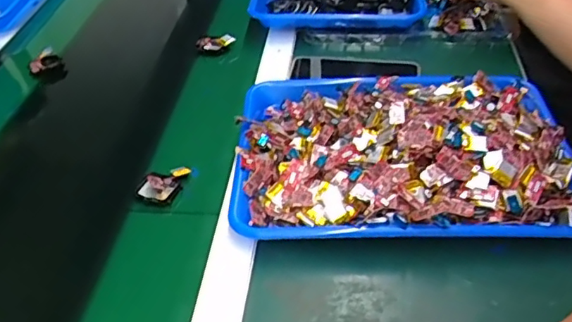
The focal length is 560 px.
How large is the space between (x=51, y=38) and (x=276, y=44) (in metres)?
1.641

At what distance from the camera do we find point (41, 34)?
2087 millimetres

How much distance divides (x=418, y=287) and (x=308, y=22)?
0.437 m

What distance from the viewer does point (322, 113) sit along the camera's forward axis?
600 millimetres

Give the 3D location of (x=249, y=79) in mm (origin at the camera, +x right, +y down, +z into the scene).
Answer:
(-52, -115, 804)

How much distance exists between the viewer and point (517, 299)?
1.497 feet

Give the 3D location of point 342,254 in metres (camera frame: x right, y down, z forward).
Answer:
(0.049, 0.082, 0.492)

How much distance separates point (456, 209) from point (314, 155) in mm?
145

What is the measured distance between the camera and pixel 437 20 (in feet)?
2.623

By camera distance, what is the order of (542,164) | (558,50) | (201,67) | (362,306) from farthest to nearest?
(201,67)
(558,50)
(542,164)
(362,306)

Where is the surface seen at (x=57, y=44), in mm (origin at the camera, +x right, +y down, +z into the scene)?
(-873, -446, 2157)

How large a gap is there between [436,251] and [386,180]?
75 mm

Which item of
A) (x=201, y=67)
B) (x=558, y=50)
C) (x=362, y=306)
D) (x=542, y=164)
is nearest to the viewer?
(x=362, y=306)

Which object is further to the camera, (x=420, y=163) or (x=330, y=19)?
(x=330, y=19)

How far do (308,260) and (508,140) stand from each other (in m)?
0.216

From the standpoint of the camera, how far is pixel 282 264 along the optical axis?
1.606 feet

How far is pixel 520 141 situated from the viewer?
529 millimetres

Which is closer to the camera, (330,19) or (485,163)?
(485,163)

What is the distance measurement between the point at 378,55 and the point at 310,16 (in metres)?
0.108

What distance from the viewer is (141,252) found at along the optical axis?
0.525 meters

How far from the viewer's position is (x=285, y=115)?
619 mm

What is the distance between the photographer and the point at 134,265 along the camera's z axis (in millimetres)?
509

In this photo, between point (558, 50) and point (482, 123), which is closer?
point (482, 123)
